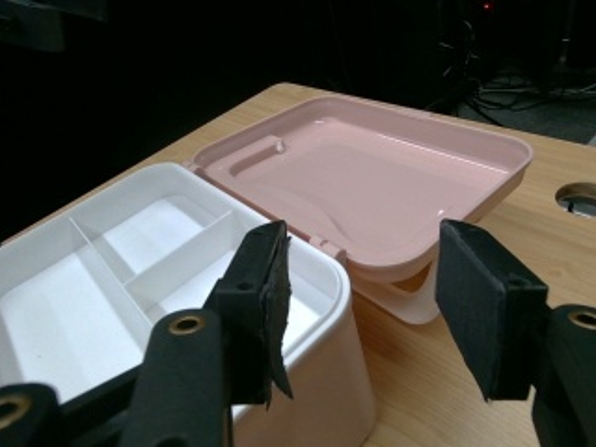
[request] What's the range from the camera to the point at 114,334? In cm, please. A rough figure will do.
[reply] 23 cm.
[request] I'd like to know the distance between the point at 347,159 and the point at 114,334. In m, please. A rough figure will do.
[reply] 0.21 m.
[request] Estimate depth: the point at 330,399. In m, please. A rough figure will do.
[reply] 0.20 m.
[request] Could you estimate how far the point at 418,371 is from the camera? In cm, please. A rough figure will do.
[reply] 27 cm.
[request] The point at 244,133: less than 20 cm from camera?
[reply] No.
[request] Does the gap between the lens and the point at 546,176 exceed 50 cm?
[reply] No.
